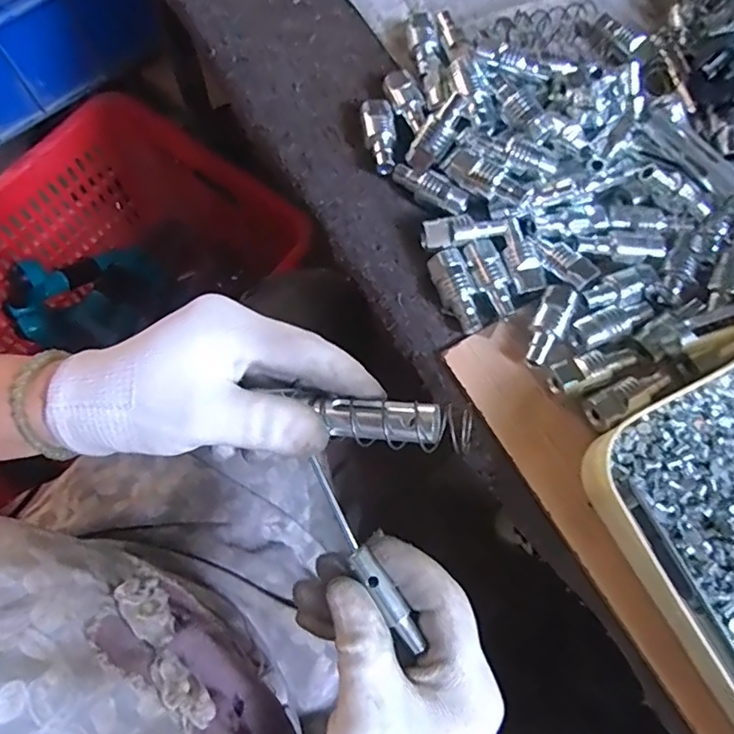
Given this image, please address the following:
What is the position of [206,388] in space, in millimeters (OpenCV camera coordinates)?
(-70, 9, 241)

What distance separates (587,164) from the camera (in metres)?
0.356

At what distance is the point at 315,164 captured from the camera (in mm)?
383

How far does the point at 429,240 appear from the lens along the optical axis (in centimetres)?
35.1

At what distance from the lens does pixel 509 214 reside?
14.20 inches

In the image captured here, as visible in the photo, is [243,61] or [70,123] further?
[70,123]

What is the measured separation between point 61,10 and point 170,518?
2.111 ft

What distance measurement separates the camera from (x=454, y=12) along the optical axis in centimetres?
43.3

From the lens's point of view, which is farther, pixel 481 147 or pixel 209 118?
pixel 209 118

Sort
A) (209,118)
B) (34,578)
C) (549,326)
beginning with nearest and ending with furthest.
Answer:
(34,578) → (549,326) → (209,118)

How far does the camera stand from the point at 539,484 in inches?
12.51

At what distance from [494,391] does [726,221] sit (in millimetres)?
186

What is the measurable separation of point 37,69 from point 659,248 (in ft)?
2.526

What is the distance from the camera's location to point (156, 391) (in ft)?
0.789

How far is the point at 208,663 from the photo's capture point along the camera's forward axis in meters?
0.271

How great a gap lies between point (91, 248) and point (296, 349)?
2.602 ft

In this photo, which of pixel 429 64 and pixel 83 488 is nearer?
pixel 429 64

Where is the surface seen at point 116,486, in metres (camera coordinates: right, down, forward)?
(-0.197, 0.094, 0.437)

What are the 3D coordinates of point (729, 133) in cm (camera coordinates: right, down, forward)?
(23.8, -15.3, 37.2)

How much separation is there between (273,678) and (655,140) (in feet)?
1.430

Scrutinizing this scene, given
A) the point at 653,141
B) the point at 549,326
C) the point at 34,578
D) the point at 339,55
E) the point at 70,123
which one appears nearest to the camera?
the point at 34,578

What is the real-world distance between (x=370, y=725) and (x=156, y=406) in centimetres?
15.7

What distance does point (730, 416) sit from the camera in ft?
0.986
